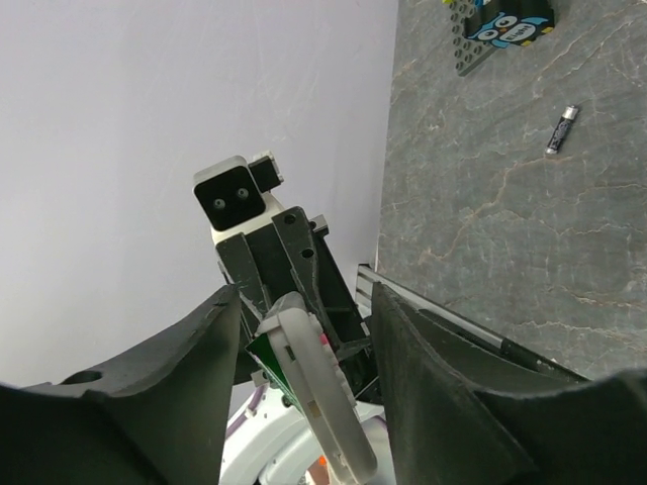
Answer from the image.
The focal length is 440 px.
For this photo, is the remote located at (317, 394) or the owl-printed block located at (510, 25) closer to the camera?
The remote
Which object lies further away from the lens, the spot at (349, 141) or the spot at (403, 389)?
The spot at (349, 141)
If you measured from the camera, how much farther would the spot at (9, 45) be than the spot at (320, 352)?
Approx. 43.9 cm
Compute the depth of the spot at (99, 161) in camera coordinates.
Approx. 62.2 cm
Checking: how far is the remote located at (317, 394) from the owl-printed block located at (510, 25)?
Approx. 40.5 cm
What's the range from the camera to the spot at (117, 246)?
Approx. 65.1 cm
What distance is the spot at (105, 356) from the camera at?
Approx. 67.4 cm
